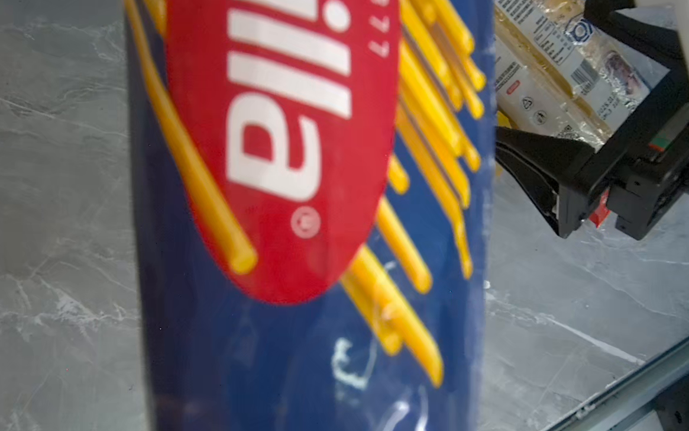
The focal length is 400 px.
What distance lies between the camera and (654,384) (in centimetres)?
38.6

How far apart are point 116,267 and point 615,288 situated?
42.7 centimetres

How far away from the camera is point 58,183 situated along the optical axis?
0.846 feet

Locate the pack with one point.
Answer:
[311, 251]

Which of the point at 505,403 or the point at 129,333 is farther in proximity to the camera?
the point at 505,403

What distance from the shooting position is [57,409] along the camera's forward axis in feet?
0.78

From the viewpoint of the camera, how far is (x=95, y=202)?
10.37 inches

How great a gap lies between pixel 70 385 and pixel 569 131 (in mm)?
417

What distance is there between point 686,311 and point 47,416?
1.797ft

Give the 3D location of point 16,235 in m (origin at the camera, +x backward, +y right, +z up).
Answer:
(-0.246, -0.218, -0.012)

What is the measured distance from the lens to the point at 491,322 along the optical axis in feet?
1.13

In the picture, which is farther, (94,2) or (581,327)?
(581,327)

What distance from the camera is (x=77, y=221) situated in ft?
0.85

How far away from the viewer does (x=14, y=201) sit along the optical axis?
0.814ft

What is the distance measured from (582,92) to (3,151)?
17.30 inches

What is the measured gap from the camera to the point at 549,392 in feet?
1.15

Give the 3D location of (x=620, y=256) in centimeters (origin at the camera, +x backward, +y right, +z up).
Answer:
(-39.5, 25.6, -3.7)

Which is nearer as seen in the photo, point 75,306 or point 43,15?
point 75,306
